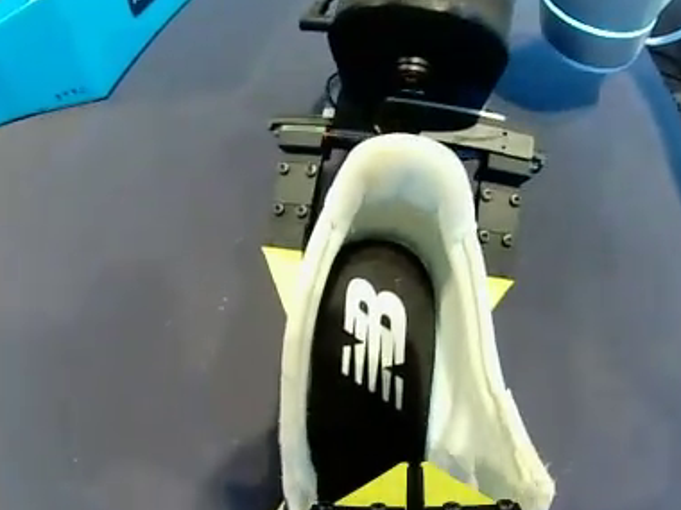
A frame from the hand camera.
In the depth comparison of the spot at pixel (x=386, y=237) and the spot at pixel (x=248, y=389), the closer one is the spot at pixel (x=386, y=237).
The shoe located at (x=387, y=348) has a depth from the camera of 13.5 cm.
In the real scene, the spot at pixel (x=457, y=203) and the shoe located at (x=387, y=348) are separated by 5.8 cm, point to point.
